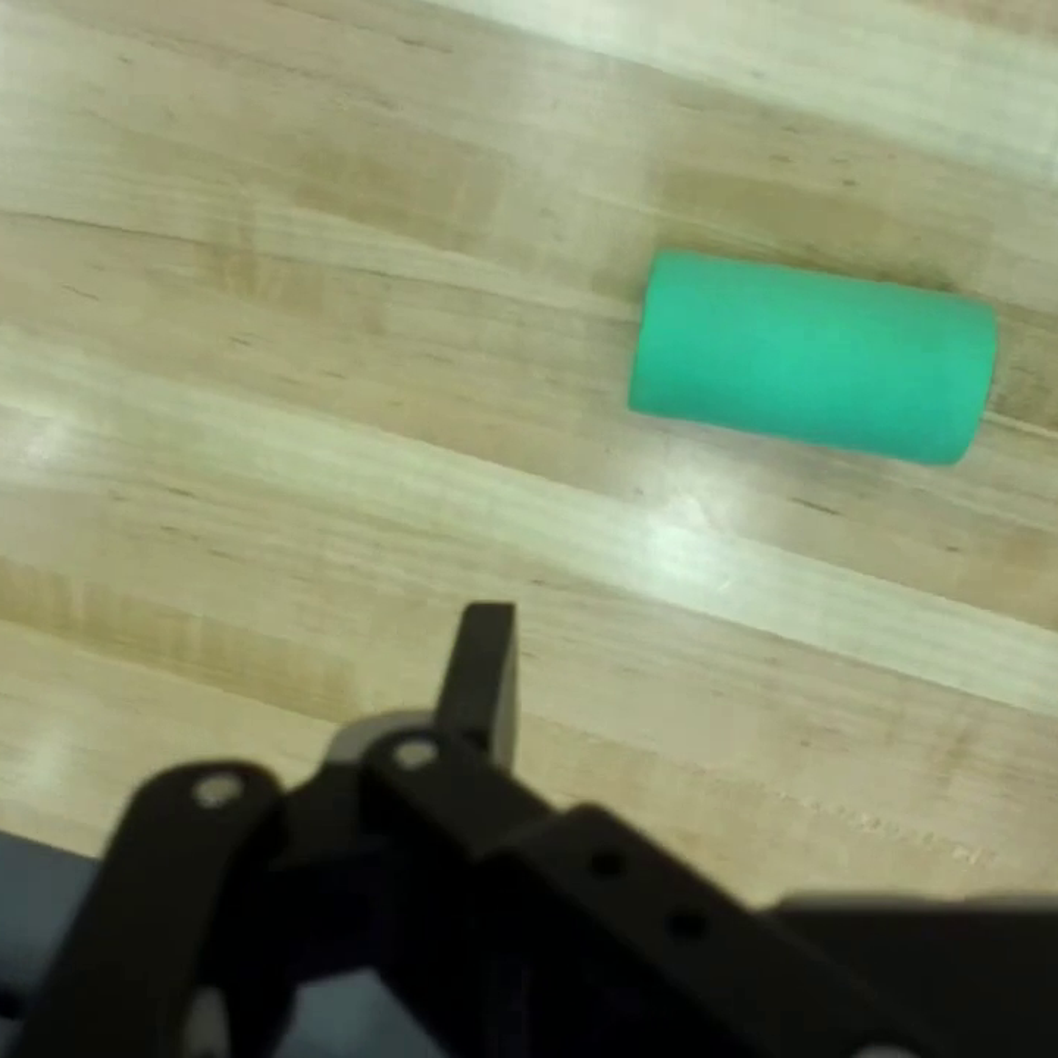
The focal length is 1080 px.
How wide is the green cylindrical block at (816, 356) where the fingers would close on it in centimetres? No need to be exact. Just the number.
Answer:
4
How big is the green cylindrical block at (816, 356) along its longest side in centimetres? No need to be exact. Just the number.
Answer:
7
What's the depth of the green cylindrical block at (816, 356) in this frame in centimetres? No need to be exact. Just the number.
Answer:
22
